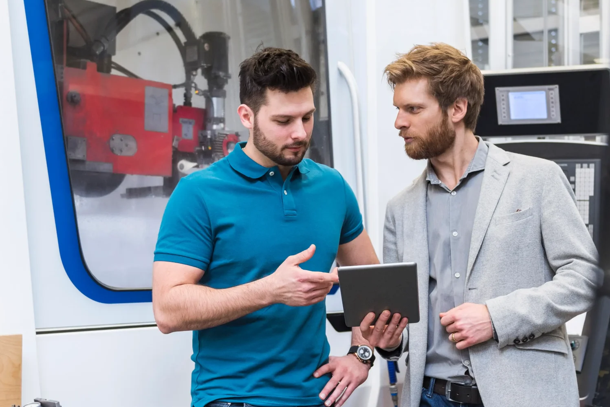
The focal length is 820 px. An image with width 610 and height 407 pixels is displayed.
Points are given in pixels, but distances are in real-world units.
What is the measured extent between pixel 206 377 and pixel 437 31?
1.97 m

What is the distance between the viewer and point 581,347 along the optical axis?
232 centimetres

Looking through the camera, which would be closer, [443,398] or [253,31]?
[443,398]

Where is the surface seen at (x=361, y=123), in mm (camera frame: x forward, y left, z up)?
(2898, -198, 283)

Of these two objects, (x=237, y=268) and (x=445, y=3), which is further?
(x=445, y=3)

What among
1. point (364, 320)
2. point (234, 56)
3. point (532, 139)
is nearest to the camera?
point (364, 320)

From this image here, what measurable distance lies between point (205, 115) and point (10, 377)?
0.98 metres

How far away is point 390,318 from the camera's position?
1.73m

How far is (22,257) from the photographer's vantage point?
1.87m

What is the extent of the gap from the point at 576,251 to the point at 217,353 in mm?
796

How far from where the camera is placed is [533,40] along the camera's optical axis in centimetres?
354

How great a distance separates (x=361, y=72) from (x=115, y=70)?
3.31 feet

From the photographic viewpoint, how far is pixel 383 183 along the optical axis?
292cm

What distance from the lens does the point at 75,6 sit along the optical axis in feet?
7.01

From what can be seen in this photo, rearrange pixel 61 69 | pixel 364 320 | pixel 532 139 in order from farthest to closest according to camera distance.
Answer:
pixel 532 139 → pixel 61 69 → pixel 364 320

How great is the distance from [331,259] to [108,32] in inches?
34.7

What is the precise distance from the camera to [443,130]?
1860 millimetres

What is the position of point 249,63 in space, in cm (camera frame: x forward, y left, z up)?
(191, 13, 33)

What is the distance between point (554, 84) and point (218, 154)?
1227 mm

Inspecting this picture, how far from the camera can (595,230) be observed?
279 centimetres

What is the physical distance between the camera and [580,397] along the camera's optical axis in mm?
2235

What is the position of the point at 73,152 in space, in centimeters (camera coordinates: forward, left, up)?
(207, 59, 13)

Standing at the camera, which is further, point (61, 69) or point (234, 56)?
point (234, 56)
